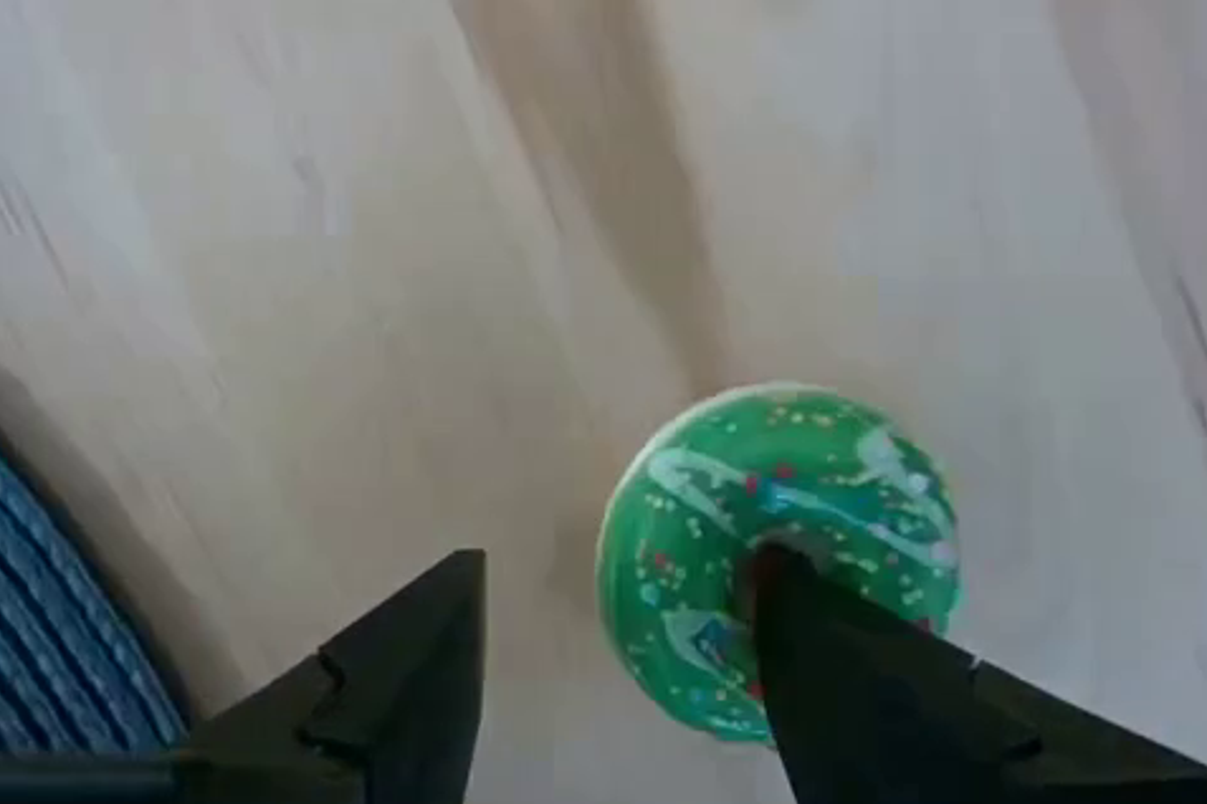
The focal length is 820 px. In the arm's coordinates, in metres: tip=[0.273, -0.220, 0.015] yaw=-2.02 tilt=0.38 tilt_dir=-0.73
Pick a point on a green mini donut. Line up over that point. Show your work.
Green mini donut: pixel (783, 463)
Where the gripper would land: (636, 598)
Gap right in the picture ≈ 0.018 m
Gap up in the picture ≈ 0.018 m
Picture right, in the arm's axes = (cos(yaw), sin(yaw)) = (cos(-2.02), sin(-2.02)) = (-0.434, -0.901)
Picture up, in the arm's axes = (-sin(yaw), cos(yaw)) = (0.901, -0.434)
Move = gap right × picture right + gap up × picture up = 0.018 × (-0.434, -0.901) + 0.018 × (0.901, -0.434) = (0.008, -0.024) m
New position = tip + move = (0.273, -0.220) + (0.008, -0.024) = (0.281, -0.244) m
Distance to move = √(0.008² + (-0.024)²) = 0.025 m
Lined up before the move (within 0.02 m)? 0.025 ≥ 0.02, so no
